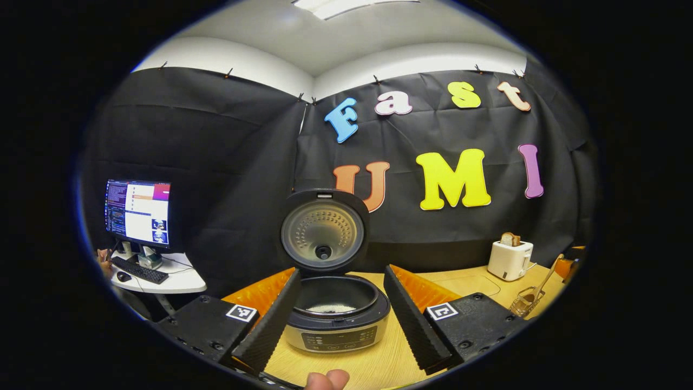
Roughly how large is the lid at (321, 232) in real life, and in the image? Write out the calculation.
True size ≈ 19.3 cm
Edges: (280, 232), (367, 232)
Size in pixels = 367 - 280 = 87 px
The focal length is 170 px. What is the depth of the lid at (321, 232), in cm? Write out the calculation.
Distance from the camera = focal length · true size / size in pixels = 170 · 19.3 / 87 = 37.7 cm
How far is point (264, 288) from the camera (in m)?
0.098
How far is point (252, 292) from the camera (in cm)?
8.9
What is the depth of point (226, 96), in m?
0.628
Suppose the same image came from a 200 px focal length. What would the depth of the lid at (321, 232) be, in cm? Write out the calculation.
Distance from the camera = focal length · true size / size in pixels = 200 · 19.3 / 87 = 44.4 cm
